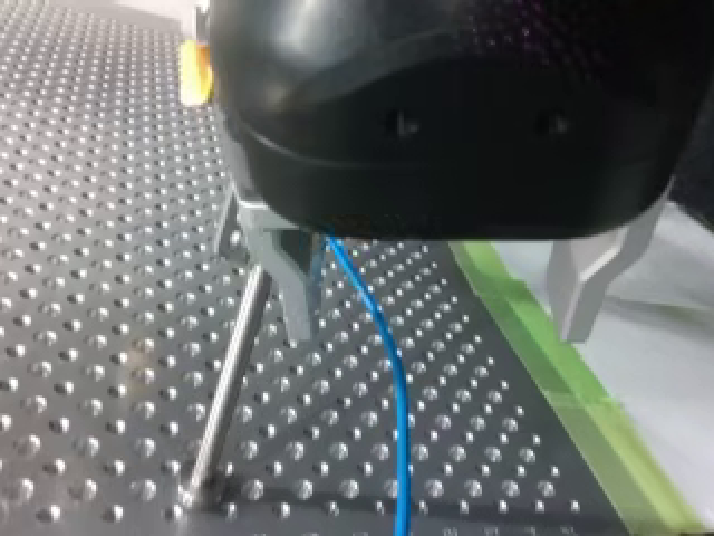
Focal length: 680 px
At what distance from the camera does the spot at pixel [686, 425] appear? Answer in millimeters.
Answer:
403 millimeters
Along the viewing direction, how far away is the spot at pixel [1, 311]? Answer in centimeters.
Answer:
30.3 centimeters
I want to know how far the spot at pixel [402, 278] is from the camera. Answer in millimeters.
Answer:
440 millimeters
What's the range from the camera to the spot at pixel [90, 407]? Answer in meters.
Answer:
0.275 meters
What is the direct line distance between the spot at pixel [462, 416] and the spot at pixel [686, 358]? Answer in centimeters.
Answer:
23.4 centimeters
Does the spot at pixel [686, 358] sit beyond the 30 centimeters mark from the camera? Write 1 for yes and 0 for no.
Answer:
1
